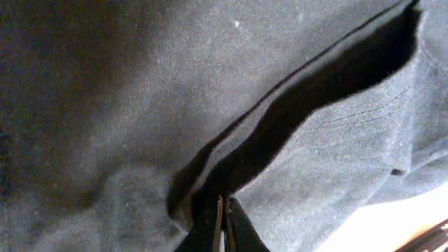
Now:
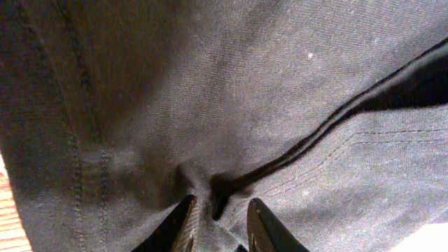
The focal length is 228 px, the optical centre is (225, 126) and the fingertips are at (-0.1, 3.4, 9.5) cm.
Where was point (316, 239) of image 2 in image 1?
[265, 222]
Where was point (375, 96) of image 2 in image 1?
[311, 73]
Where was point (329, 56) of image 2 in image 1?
[256, 26]
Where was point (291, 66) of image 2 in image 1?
[219, 35]
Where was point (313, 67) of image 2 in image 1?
[242, 37]
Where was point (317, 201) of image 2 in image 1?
[266, 184]
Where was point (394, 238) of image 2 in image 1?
[340, 218]
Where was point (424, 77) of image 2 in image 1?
[352, 57]
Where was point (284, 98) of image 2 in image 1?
[215, 70]
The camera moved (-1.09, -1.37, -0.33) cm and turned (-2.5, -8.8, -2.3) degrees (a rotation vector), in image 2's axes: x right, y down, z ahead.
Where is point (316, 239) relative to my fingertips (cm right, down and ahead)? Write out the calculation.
Match in image 1: (265, 222)
Lens distortion: small
Corrected for the turn = (265, 222) rotated by (2.5, 8.8, 2.3) degrees = (297, 216)
Shift in y = 216 − 239 = -23 px
Pixels from centre = 216 − 126 = 90 px
Depth = (focal length × move down − pixels from centre × move ahead) ÷ shift = (228 × (-1.37) − 90 × (-0.33)) ÷ (-23) = (-312.36 − (-29.7)) ÷ (-23) = -282.66 ÷ (-23) = 12.3 cm
Right of the camera = (x − centre x) × depth ÷ focal length = (316 − 225) × 12.3 ÷ 228 = 4.9 cm
Down from the camera = (y − centre y) × depth ÷ focal length = (239 − 126) × 12.3 ÷ 228 = 6.1 cm
From the fingertips = (right, down, depth) − fingertips = (4.9, 6.1, 12.3) − (-0.1, 3.4, 9.5) = (5.0, 2.7, 2.8) cm
Between the fingers? no
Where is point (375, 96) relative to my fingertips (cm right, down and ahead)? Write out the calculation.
Match in image 1: (311, 73)
Lens distortion: small
Corrected for the turn = (311, 73) rotated by (2.5, 8.8, 2.3) degrees = (358, 62)
Shift in y = 62 − 96 = -34 px
Pixels from centre = 62 − 126 = -64 px
Depth = (focal length × move down − pixels from centre × move ahead) ÷ shift = (228 × (-1.37) − (-64) × (-0.33)) ÷ (-34) = (-312.36 − 21.12) ÷ (-34) = -333.48 ÷ (-34) = 9.8 cm
Right of the camera = (x − centre x) × depth ÷ focal length = (375 − 225) × 9.8 ÷ 228 = 6.4 cm
Down from the camera = (y − centre y) × depth ÷ focal length = (96 − 126) × 9.8 ÷ 228 = -1.3 cm
From the fingertips = (right, down, depth) − fingertips = (6.4, -1.3, 9.8) − (-0.1, 3.4, 9.5) = (6.5, -4.7, 0.3) cm
Between the fingers? no
